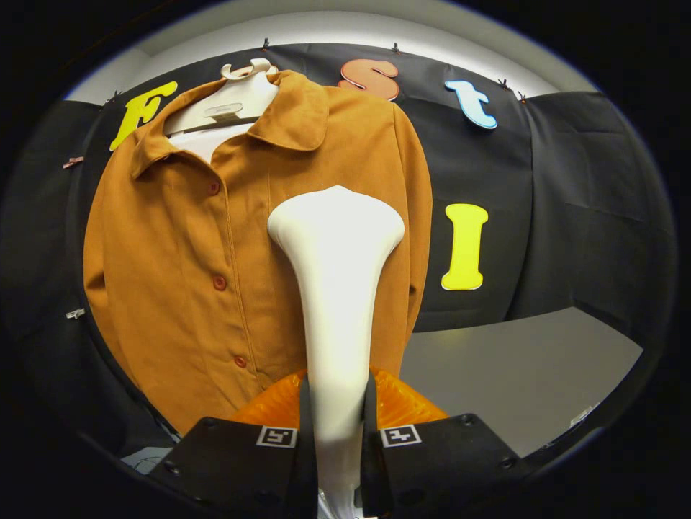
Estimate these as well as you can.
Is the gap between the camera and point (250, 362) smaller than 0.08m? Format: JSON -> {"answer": false}
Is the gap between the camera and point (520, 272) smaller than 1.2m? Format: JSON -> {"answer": true}
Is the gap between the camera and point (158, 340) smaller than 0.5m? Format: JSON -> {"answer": true}
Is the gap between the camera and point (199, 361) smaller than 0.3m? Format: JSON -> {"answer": true}
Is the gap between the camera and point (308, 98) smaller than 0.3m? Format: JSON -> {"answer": true}
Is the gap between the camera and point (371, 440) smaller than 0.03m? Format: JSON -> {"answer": false}
